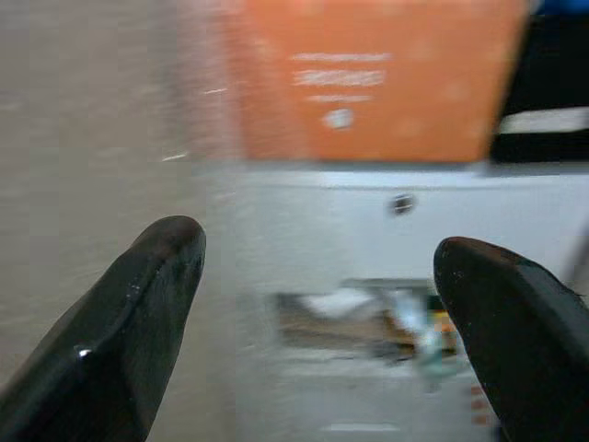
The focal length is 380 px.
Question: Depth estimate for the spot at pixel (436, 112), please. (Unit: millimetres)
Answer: 329

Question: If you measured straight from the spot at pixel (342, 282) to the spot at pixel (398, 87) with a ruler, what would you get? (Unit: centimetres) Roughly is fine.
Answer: 23

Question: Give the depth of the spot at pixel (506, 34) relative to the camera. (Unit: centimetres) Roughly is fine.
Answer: 29

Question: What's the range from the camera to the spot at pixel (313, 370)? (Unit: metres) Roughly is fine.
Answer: 0.51

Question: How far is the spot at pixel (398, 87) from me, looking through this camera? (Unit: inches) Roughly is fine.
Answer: 12

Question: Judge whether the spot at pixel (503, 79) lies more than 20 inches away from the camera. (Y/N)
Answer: N

